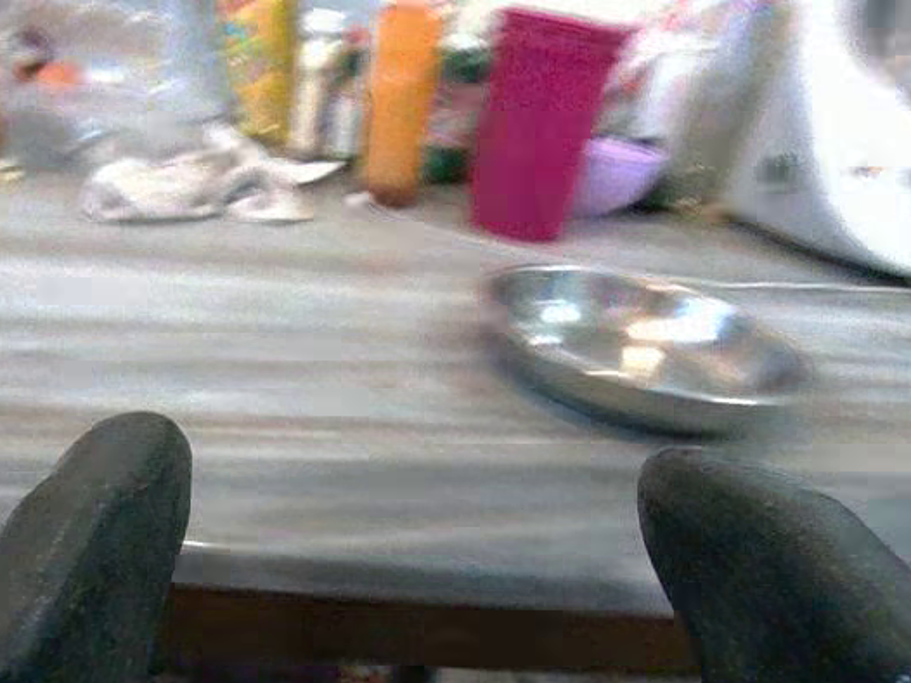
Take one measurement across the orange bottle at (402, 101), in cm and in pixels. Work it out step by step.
Real size: about 4.7 cm
Opposite edges: (368, 97), (430, 106)
Size in the image = sqrt((430 - 368)^2 + (106 - 97)^2) = 63 px
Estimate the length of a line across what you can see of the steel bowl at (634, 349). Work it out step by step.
Real size: about 13.8 cm
Opposite edges: (487, 309), (798, 394)
Size in the image = sqrt((798 - 487)^2 + (394 - 309)^2) = 322 px
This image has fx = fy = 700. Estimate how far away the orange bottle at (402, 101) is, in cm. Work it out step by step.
Distance from the camera = focal length * real size / size in the image = 700 * 4.7 / 63 = 52.2 cm
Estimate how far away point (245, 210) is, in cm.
50.4
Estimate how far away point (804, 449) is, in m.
0.303
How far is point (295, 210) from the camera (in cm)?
52.4
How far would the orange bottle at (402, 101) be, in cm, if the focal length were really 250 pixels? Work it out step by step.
Distance from the camera = focal length * real size / size in the image = 250 * 4.7 / 63 = 18.7 cm
